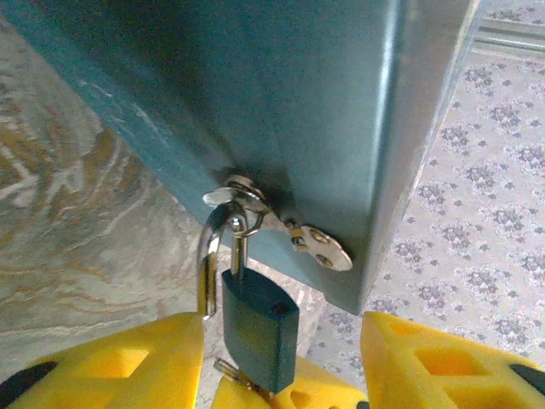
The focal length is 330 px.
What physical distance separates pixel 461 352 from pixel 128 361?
0.071m

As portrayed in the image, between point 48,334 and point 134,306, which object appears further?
point 134,306

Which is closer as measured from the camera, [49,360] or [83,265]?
[49,360]

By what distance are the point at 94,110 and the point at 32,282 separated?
0.049 m

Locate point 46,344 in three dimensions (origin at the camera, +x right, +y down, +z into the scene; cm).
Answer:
(-6.8, 4.2, 10.0)

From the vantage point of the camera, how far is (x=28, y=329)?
93mm

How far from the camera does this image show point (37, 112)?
0.244 ft

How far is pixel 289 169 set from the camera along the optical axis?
0.065 metres

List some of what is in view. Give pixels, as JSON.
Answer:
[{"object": "key", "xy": [228, 370]}, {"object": "small dark blue-grey padlock", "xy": [260, 328]}, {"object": "hasp", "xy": [324, 249]}]

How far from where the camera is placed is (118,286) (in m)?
0.120

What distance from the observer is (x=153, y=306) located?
0.143m

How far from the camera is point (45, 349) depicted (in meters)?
0.101

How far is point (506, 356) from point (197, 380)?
7.3cm

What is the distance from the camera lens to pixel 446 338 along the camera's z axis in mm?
72

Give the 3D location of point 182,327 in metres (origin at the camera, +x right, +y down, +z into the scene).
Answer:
(-0.021, 0.029, 0.079)

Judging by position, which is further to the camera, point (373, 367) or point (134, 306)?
point (134, 306)

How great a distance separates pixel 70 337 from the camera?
10.8 cm

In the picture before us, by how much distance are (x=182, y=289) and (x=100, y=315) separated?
1.86 inches
